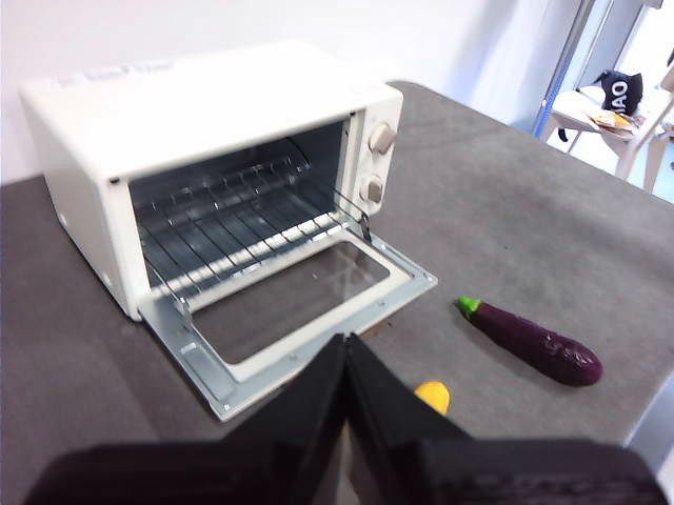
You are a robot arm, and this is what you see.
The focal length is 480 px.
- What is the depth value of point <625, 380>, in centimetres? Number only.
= 54.4
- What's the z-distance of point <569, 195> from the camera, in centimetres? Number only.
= 83.8
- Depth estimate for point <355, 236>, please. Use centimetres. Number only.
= 61.9
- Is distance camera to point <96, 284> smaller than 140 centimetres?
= Yep.
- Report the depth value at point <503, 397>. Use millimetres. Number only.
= 508
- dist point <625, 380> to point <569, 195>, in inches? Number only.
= 15.4
